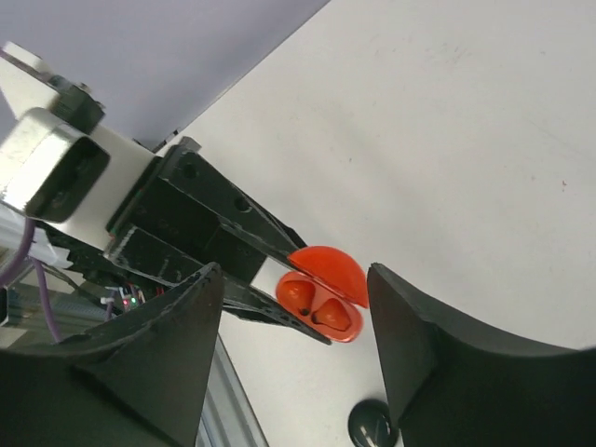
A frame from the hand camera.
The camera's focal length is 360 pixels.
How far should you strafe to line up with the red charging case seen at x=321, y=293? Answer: Right by 0.5 inches
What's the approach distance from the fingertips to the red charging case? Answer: Approximately 0.4 inches
